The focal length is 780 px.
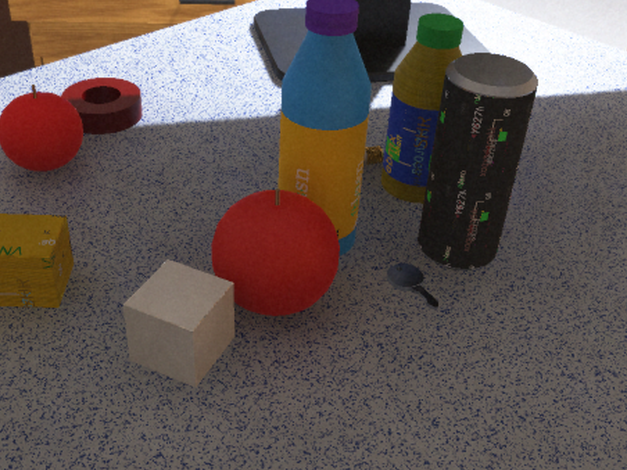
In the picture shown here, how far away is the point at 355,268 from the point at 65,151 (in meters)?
0.229

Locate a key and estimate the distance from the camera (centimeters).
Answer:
(411,282), 50.1 centimeters

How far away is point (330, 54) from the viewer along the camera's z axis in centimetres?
44.1

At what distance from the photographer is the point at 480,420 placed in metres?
0.421

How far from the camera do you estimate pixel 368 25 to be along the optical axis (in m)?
0.751

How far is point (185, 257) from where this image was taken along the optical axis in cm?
51.3

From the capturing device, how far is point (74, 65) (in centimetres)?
72.6

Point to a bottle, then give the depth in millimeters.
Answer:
(418, 106), 530 millimeters

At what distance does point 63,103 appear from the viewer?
56.4 centimetres

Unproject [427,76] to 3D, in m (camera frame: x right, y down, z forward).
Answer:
(0.076, -0.106, 0.521)

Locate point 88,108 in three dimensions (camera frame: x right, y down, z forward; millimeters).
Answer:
(-183, -102, 624)

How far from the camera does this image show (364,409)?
42.2 centimetres

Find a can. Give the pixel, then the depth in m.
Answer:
(475, 158), 0.462 m

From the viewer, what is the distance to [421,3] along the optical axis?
871 mm

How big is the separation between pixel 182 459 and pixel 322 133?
197mm
